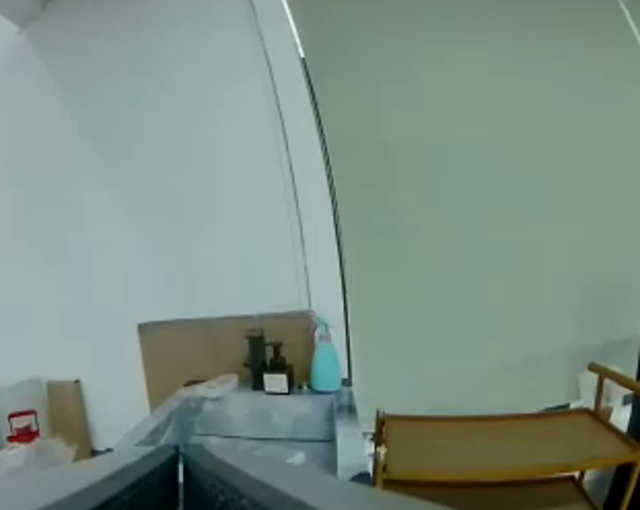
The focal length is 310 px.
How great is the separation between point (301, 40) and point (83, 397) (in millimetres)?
1717

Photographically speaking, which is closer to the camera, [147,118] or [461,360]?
[147,118]

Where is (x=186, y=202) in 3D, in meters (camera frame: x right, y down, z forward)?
(-0.426, -0.185, 0.964)

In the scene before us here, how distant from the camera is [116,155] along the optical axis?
3.194 feet

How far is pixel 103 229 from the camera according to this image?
95.8cm

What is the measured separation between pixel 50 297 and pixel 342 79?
1.46 metres

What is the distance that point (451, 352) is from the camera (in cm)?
113.0

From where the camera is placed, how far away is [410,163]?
3.776ft

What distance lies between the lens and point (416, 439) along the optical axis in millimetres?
794

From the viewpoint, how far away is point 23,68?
1004mm

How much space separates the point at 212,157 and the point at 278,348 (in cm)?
64.2

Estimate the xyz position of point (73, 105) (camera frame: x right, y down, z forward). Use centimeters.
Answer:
(-96.4, -69.2, 98.8)

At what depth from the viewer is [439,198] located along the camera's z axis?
1.15 meters

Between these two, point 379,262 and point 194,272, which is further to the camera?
point 379,262

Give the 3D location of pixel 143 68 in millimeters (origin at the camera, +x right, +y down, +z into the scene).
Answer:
(-607, -752, 994)

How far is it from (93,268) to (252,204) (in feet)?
2.14

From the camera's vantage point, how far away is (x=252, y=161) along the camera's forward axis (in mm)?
974

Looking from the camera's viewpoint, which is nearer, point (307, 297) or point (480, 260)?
point (307, 297)

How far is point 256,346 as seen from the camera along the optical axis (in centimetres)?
81.0

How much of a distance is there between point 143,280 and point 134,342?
23.5 centimetres

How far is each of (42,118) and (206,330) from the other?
1.24 meters
